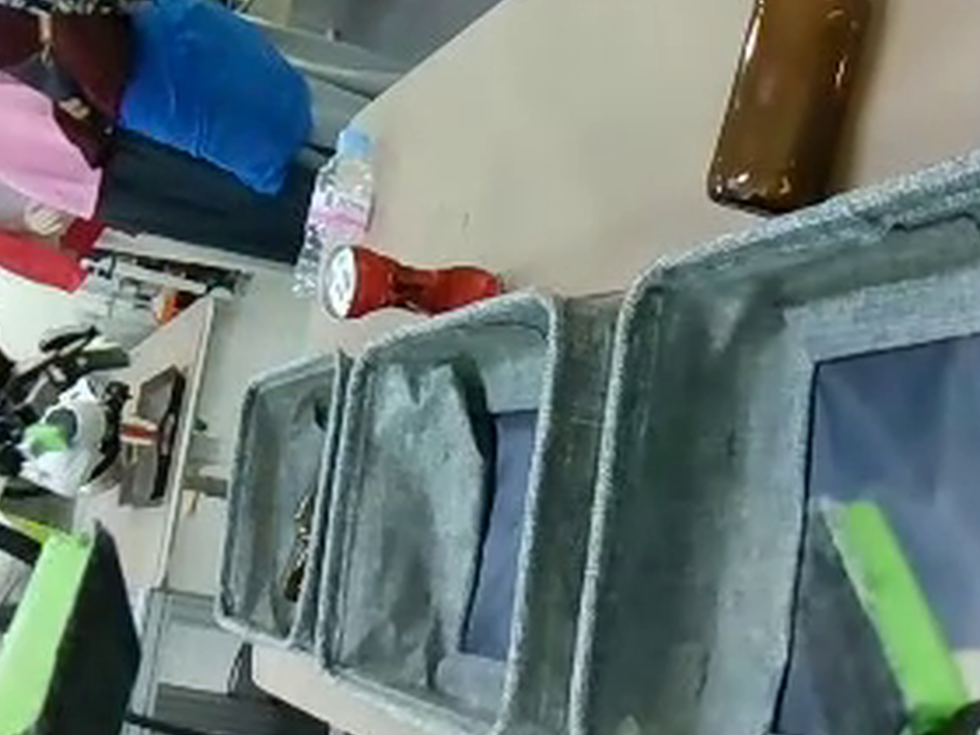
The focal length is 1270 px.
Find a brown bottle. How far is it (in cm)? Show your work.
Location: (785, 106)
Edge pixels: (739, 62), (851, 90)
Size in pixels = sqrt((851 - 739)^2 + (90 - 62)^2) = 115 px
True size ≈ 5.4 cm
Distance from the camera = focal length * true size / size in pixels = 1270 * 5.4 / 115 = 59.6 cm
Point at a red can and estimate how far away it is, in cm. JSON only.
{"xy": [365, 281], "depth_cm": 85.0}
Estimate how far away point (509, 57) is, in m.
0.985
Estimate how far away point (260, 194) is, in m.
2.645
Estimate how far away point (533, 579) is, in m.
0.547
